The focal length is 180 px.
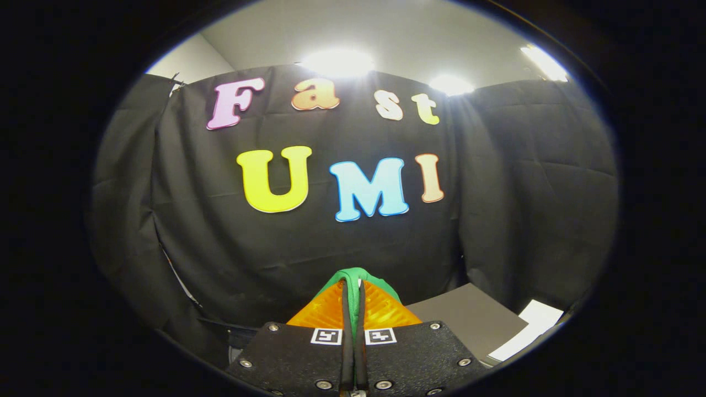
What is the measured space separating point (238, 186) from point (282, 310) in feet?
2.375

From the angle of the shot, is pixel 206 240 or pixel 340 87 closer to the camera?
pixel 206 240

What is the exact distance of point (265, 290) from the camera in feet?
2.271

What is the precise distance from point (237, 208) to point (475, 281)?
1.450 metres

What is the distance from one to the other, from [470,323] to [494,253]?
2.673 feet

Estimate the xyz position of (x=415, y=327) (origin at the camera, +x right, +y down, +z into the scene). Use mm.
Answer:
(27, 66, 64)

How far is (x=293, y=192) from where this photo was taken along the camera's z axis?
74.9 cm

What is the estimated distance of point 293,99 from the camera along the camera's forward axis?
67.9cm

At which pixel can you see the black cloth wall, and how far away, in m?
(331, 243), 0.818 m

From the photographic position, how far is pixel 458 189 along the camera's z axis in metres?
1.031

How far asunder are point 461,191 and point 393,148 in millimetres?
569

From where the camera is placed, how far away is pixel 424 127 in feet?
3.033

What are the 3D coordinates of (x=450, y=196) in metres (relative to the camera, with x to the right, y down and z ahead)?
(0.567, -0.067, 1.009)

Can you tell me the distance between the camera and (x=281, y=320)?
0.717 m

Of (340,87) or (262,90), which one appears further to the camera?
(340,87)

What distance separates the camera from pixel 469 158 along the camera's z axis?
96.6 cm

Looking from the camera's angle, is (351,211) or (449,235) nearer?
(351,211)

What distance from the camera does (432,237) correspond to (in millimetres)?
981
